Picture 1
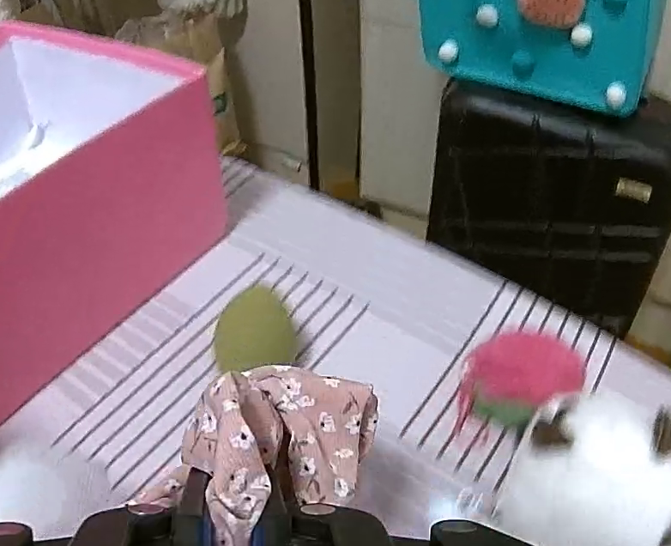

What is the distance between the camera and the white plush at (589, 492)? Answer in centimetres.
19.3
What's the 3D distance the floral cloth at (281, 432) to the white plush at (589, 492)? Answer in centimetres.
11.7
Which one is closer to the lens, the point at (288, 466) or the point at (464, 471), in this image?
point at (288, 466)
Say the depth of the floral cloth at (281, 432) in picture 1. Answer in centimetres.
14.2
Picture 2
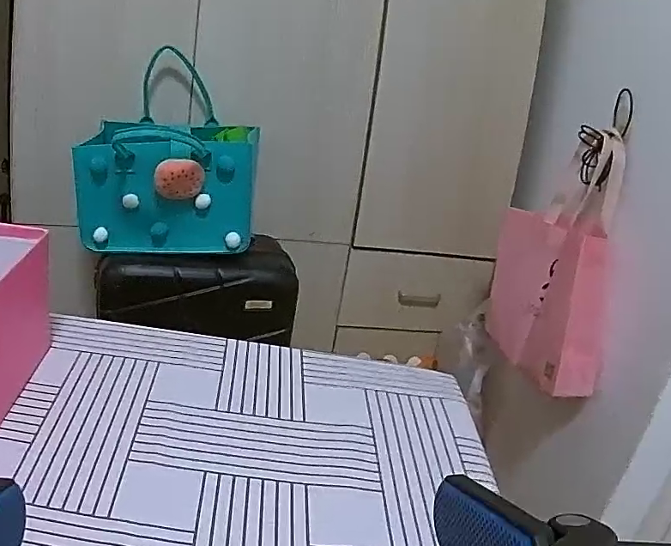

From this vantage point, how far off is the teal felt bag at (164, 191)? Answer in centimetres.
96.7
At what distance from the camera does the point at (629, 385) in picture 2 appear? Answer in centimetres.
86.9
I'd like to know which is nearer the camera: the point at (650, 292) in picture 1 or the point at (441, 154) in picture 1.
point at (441, 154) in picture 1
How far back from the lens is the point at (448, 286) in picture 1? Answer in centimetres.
34.5
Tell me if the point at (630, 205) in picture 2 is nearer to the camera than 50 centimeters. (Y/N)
N
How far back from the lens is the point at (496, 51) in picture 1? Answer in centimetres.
75.8
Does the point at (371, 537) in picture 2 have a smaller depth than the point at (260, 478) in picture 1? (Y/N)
N
